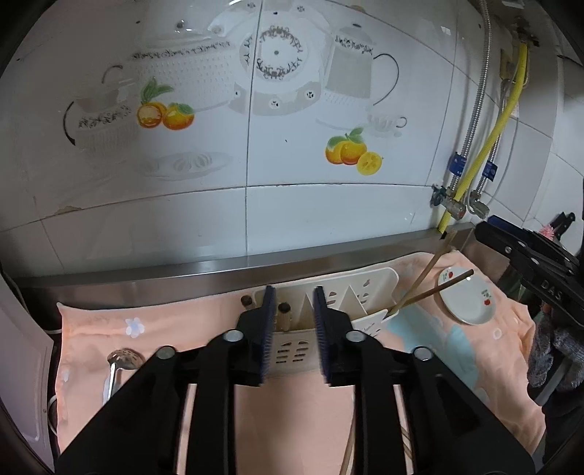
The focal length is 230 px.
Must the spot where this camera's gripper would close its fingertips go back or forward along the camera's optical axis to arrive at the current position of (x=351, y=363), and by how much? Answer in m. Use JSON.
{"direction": "back", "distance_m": 0.060}

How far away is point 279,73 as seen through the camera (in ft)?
0.648

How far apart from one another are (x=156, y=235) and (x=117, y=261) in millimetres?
86

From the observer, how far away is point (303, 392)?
27.0 centimetres

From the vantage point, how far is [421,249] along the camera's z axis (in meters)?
0.458

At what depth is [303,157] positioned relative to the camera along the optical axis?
0.271m

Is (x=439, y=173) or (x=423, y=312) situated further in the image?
(x=423, y=312)

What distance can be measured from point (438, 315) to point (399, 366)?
1.492 ft

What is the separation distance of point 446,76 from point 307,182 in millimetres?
320

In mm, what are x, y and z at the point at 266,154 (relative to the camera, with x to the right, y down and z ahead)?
(-33, -97, 253)

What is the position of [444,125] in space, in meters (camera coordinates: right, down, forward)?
(0.272, -0.200, 0.304)

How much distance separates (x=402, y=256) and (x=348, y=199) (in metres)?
0.206

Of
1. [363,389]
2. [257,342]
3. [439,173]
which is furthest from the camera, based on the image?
[439,173]

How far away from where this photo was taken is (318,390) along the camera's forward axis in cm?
27.5

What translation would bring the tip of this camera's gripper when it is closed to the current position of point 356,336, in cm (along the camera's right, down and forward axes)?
(2.5, 0.4, -5.1)

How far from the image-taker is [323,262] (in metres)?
0.361

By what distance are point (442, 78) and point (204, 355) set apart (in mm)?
451

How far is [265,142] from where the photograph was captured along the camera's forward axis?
0.800ft

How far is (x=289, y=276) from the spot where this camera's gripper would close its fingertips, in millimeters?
220

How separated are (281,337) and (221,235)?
0.527 feet

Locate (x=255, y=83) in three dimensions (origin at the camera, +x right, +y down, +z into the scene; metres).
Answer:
(-0.041, -0.162, 0.198)

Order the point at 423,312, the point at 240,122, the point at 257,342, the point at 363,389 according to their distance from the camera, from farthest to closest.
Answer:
the point at 423,312, the point at 240,122, the point at 257,342, the point at 363,389

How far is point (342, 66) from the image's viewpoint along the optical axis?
0.685 feet

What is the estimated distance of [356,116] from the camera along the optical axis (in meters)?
0.256

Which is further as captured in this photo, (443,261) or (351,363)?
(443,261)

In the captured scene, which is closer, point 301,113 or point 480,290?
point 301,113

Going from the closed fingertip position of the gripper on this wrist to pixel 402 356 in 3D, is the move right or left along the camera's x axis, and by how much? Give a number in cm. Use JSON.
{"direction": "right", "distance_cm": 4.2}
